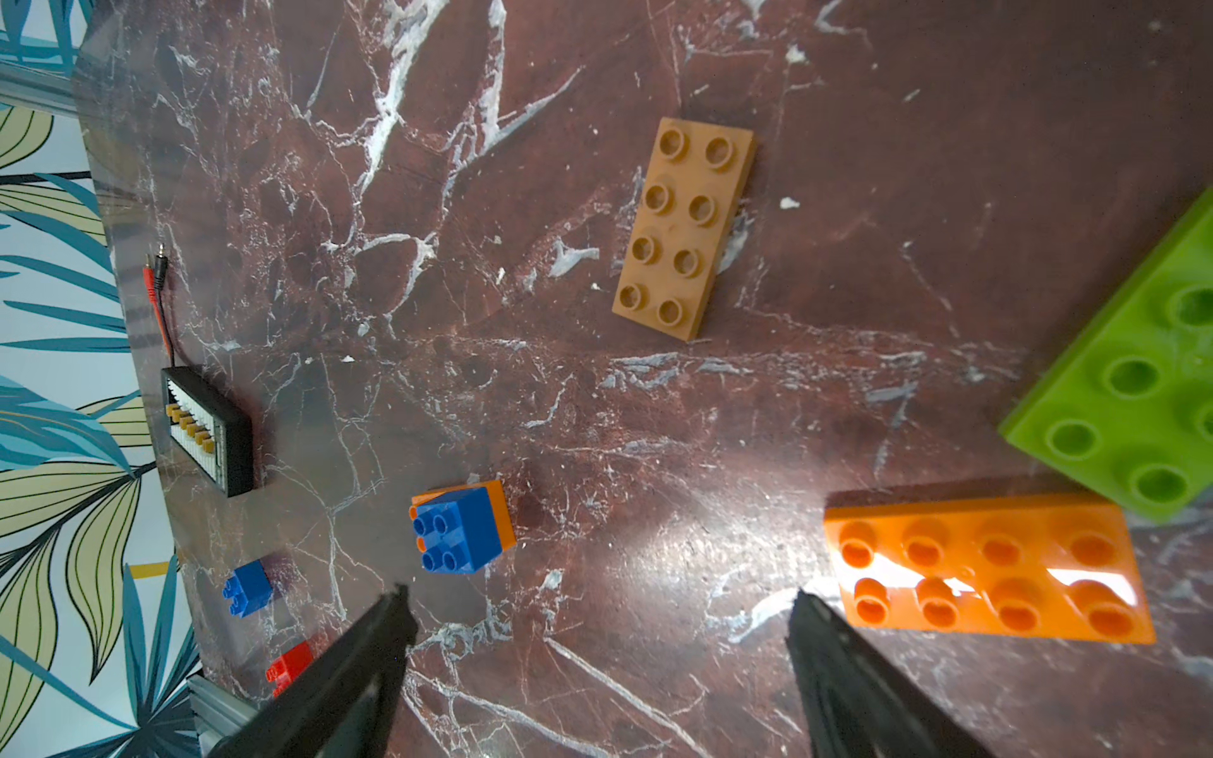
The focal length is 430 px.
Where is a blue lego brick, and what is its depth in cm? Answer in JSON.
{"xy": [457, 525], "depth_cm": 19.5}
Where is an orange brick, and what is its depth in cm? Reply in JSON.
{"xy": [1025, 566], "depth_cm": 11.1}
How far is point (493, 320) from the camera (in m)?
0.207
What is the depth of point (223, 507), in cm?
42.5
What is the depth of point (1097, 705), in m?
0.115
